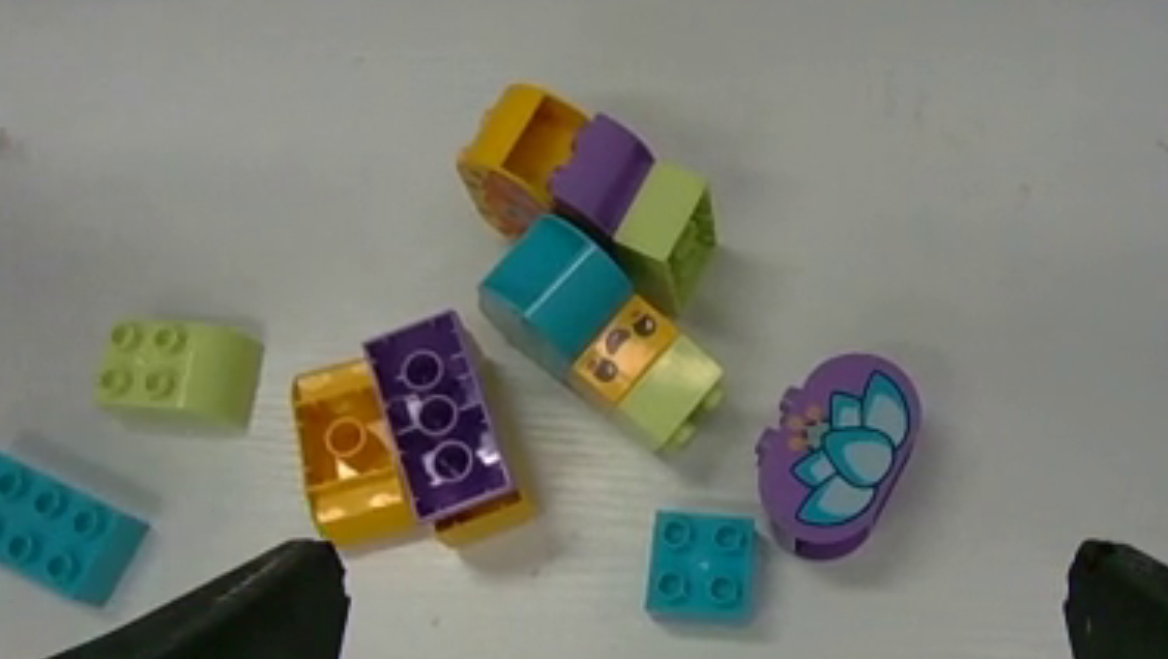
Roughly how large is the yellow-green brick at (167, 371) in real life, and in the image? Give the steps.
True size ≈ 5.1 cm
Opposite edges: (101, 365), (256, 380)
Size in the image = √((256 − 101)² + (380 − 365)²) = 156 px
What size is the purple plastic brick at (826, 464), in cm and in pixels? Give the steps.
True size ≈ 6.6 cm
Opposite edges: (783, 546), (882, 359)
Size in the image = √((882 − 783)² + (546 − 359)²) = 212 px
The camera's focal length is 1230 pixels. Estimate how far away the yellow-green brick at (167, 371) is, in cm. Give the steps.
Depth = focal length × true size ÷ size in the image = 1230 × 5.1 ÷ 156 = 40.2 cm
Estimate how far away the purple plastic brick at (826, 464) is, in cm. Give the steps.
Depth = focal length × true size ÷ size in the image = 1230 × 6.6 ÷ 212 = 38.3 cm
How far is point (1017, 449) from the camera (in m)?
0.403
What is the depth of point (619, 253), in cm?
39.4
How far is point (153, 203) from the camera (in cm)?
45.7
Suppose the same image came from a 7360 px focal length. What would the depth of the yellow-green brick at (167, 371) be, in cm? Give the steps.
Depth = focal length × true size ÷ size in the image = 7360 × 5.1 ÷ 156 = 240.6 cm
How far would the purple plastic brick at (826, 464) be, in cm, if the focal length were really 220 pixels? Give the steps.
Depth = focal length × true size ÷ size in the image = 220 × 6.6 ÷ 212 = 6.8 cm
